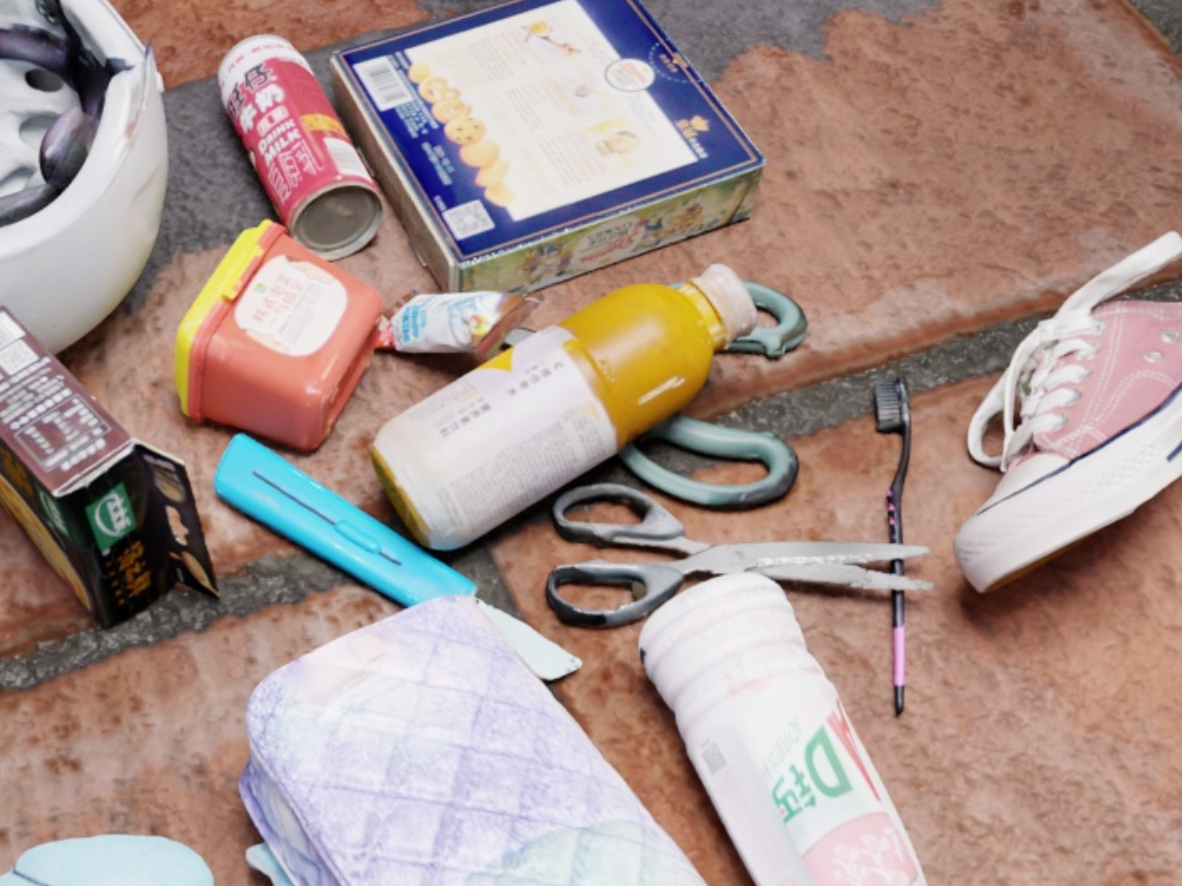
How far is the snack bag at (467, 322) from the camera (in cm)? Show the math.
Edge pixels: (378, 325), (517, 325)
Physical span across the view ≈ 7.0 cm
Span in the image = 517 - 378 = 139 px
Focal length ≈ 1530 px
Distance = focal length * physical span / span in the image = 1530 * 7.0 / 139 = 77.1 cm
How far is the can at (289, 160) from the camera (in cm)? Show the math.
Edge pixels: (239, 41), (357, 251)
Physical span across the view ≈ 13.3 cm
Span in the image = sqrt((357 - 239)^2 + (251 - 41)^2) = 241 px
Distance = focal length * physical span / span in the image = 1530 * 13.3 / 241 = 84.4 cm
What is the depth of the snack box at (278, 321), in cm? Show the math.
Edge pixels: (295, 240), (192, 420)
Physical span across the view ≈ 10.2 cm
Span in the image = sqrt((295 - 192)^2 + (420 - 240)^2) = 207 px
Distance = focal length * physical span / span in the image = 1530 * 10.2 / 207 = 75.4 cm
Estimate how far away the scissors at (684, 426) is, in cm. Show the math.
Edge pixels: (799, 305), (659, 491)
Physical span across the view ≈ 11.6 cm
Span in the image = sqrt((799 - 659)^2 + (491 - 305)^2) = 233 px
Distance = focal length * physical span / span in the image = 1530 * 11.6 / 233 = 76.2 cm
